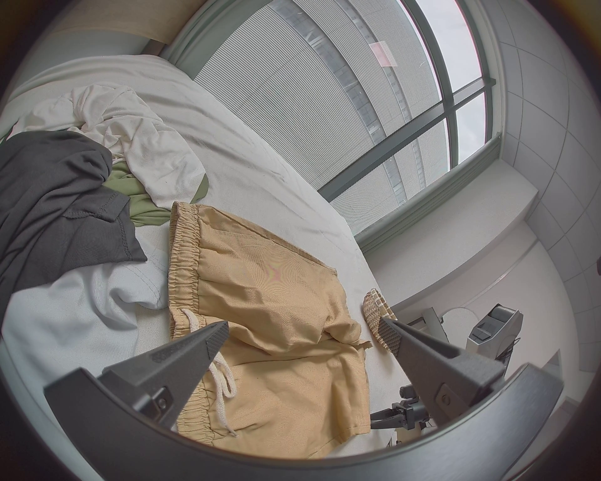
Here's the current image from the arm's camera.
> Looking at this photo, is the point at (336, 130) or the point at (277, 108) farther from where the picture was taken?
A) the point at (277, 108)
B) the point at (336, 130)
B) the point at (336, 130)
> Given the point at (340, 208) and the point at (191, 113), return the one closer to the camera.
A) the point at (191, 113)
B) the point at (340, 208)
A) the point at (191, 113)
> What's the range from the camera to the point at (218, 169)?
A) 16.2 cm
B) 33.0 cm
B) 33.0 cm
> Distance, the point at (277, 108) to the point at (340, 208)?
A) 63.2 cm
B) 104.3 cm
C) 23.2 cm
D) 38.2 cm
B) 104.3 cm
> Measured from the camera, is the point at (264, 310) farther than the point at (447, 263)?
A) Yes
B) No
B) No
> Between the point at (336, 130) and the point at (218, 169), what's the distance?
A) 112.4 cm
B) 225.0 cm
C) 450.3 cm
A) 112.4 cm
